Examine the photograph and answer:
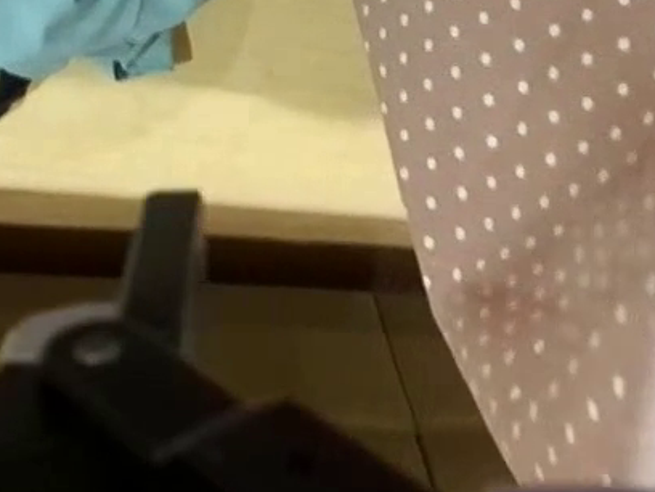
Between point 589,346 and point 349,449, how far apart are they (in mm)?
196

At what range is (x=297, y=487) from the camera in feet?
0.298

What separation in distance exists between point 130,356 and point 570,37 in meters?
0.222

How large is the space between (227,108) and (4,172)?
0.443 feet

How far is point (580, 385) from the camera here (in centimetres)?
28.4

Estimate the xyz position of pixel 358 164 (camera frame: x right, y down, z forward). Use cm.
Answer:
(1.9, -5.0, 71.4)

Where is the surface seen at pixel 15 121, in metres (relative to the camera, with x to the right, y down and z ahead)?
(-0.178, -0.071, 0.663)

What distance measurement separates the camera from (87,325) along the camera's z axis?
0.119 m

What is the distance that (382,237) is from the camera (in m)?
1.232

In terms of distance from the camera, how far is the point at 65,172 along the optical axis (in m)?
0.687

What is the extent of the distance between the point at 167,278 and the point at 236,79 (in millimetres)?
547

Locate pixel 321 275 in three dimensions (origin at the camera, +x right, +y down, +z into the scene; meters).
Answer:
(-0.006, 0.029, 1.244)

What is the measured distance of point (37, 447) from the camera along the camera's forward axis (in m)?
0.114

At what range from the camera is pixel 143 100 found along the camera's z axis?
2.193 ft

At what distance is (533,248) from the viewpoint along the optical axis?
31.1cm

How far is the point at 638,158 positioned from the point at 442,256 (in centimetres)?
7.7

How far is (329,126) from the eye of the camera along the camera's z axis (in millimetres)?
696
